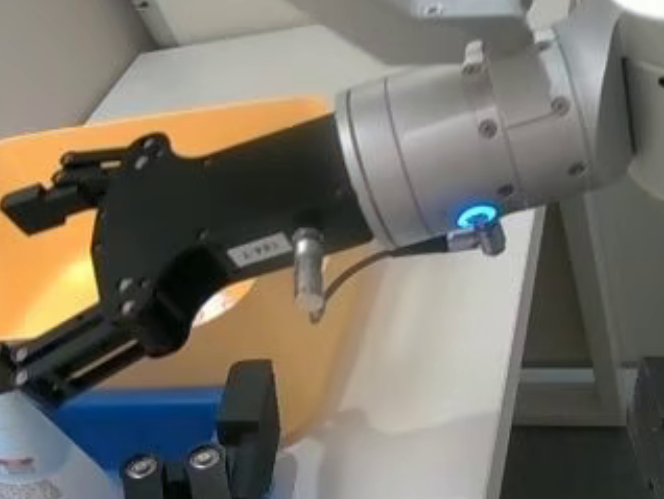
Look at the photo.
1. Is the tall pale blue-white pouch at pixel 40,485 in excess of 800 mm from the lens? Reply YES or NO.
NO.
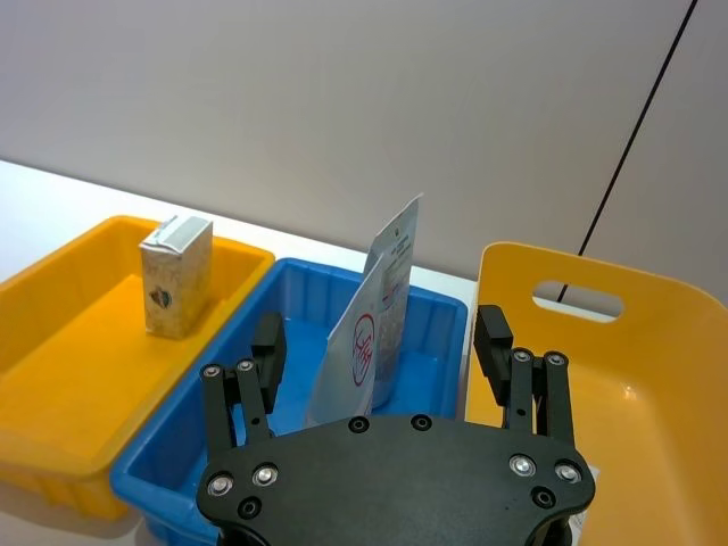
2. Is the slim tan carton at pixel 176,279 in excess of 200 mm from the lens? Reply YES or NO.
YES.
